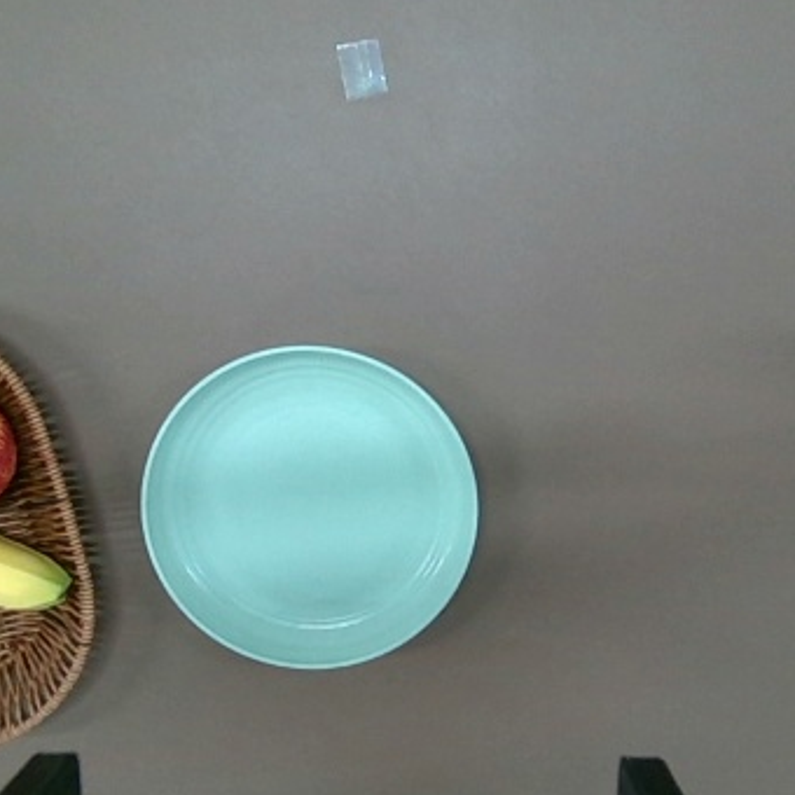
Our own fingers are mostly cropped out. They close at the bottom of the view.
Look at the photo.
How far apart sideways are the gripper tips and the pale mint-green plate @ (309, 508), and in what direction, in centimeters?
5.1 centimeters left

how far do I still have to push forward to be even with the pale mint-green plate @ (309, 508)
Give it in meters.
about 0.391 meters

